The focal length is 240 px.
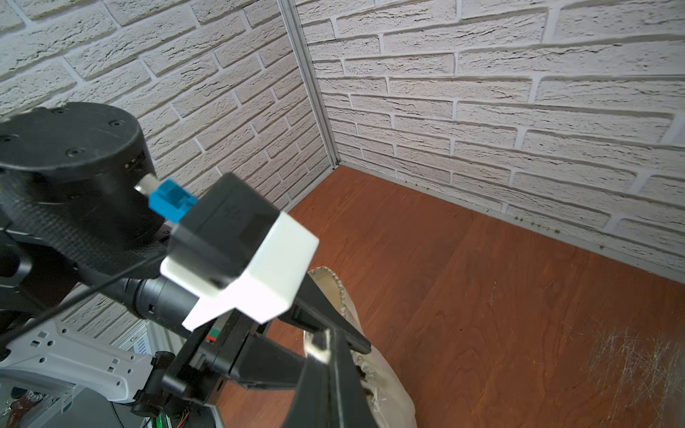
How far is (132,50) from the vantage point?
51.1 centimetres

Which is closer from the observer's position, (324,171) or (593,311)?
(593,311)

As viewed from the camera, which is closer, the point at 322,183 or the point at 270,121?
the point at 270,121

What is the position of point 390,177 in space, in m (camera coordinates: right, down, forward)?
(0.211, -0.110, 0.847)

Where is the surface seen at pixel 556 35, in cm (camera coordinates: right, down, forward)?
(34.6, -24.9, 36.7)

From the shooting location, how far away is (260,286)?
74mm

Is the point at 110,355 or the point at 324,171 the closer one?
the point at 110,355

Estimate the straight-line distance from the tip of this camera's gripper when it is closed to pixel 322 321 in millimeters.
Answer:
67

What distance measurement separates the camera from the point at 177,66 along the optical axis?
0.572 meters

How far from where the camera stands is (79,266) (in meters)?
0.152

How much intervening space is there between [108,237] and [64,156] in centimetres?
4.8

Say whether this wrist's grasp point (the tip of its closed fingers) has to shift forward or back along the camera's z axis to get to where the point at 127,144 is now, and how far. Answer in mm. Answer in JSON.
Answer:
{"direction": "forward", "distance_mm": 18}

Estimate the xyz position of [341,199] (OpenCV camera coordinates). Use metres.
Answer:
(0.038, -0.033, 0.810)

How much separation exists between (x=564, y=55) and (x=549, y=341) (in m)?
0.436

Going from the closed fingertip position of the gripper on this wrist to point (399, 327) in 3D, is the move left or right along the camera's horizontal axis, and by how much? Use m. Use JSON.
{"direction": "right", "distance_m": 0.141}

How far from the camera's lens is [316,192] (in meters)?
0.880

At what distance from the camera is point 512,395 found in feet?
1.242

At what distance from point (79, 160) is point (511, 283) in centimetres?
63.2

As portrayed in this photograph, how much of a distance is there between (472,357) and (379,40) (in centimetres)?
65.3

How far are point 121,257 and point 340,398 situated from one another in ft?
0.489

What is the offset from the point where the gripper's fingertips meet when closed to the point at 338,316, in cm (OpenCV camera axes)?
(0.5, 1.6, 6.8)

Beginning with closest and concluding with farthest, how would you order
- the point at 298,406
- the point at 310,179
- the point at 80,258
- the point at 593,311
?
the point at 298,406, the point at 80,258, the point at 593,311, the point at 310,179

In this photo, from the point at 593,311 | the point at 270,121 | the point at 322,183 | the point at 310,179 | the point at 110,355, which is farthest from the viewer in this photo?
the point at 310,179

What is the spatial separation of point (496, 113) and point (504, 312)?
369 mm

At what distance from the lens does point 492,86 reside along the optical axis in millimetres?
467

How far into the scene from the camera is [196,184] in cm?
68.3

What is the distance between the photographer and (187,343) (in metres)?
0.143
